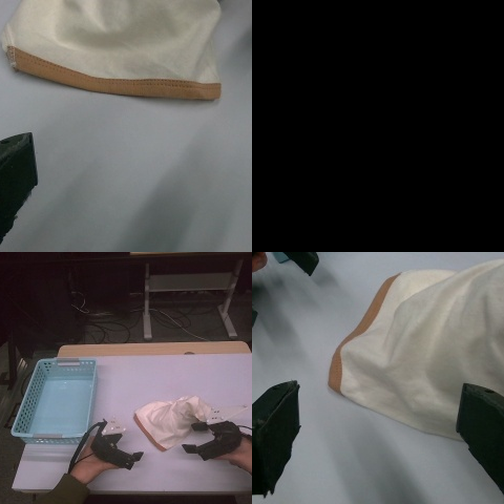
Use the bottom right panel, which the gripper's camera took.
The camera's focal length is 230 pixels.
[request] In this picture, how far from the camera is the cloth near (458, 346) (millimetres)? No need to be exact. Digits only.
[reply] 129
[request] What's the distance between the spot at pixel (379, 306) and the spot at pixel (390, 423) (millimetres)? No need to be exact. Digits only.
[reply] 122
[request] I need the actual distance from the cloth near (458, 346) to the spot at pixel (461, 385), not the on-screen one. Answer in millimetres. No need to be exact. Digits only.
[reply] 23
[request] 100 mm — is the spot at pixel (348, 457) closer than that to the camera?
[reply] nope
